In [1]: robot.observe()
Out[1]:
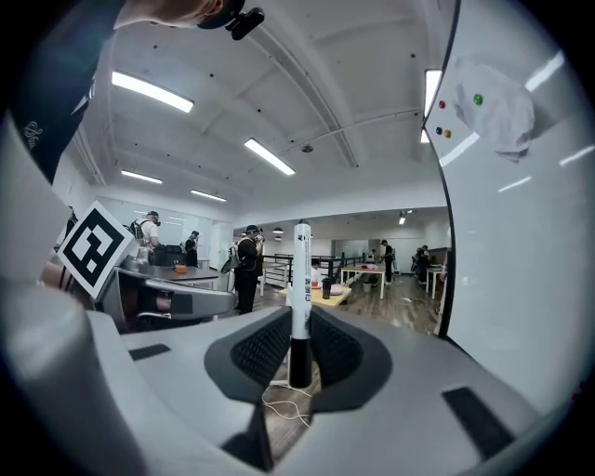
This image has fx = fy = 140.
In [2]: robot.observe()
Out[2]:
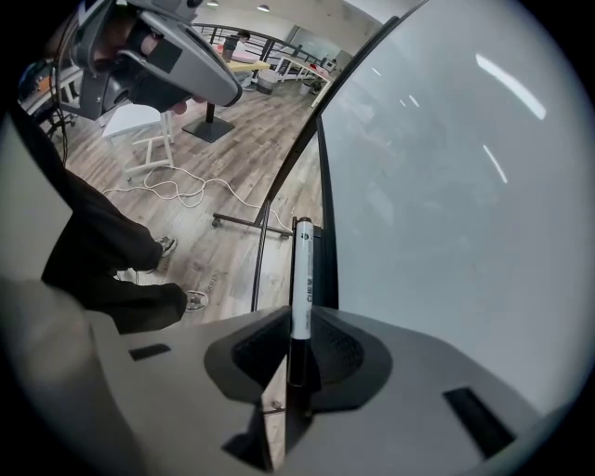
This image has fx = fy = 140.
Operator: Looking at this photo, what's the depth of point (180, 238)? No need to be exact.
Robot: about 0.7 m
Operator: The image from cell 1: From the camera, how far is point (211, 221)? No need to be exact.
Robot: about 5.1 m
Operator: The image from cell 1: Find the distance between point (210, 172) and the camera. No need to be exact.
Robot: about 4.0 m
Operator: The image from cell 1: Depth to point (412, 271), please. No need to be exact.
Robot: about 4.4 m
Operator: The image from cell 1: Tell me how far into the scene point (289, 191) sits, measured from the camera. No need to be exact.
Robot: about 4.3 m
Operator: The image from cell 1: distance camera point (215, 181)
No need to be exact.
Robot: about 4.5 m
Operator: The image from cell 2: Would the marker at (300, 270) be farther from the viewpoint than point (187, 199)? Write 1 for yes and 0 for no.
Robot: 0
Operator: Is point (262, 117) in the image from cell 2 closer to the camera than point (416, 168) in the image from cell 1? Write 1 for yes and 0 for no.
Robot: 1
